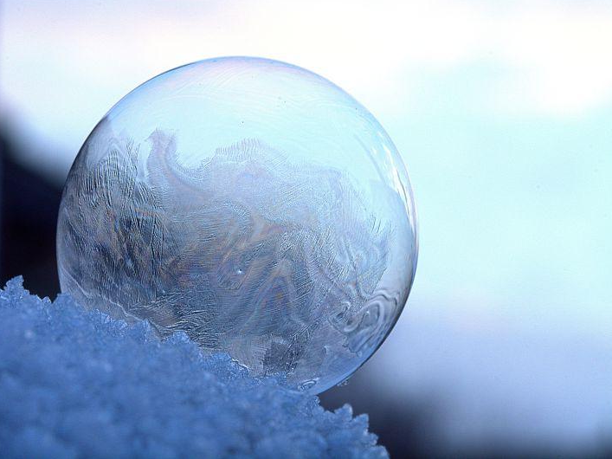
(1) the translucent sphere how wide
A. 4 centimeters B. 2 centimeters
Solution: A.
